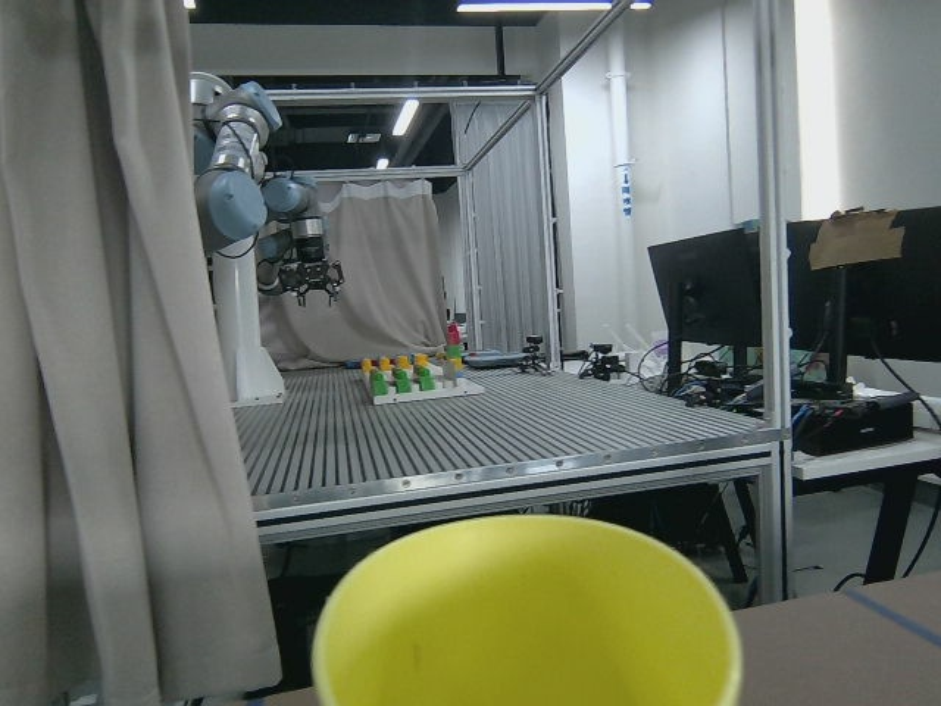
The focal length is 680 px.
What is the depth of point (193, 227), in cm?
88.3
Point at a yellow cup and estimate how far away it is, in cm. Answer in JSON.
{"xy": [515, 609], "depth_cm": 15.9}
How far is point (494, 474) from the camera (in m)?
1.016
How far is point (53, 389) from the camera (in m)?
0.801
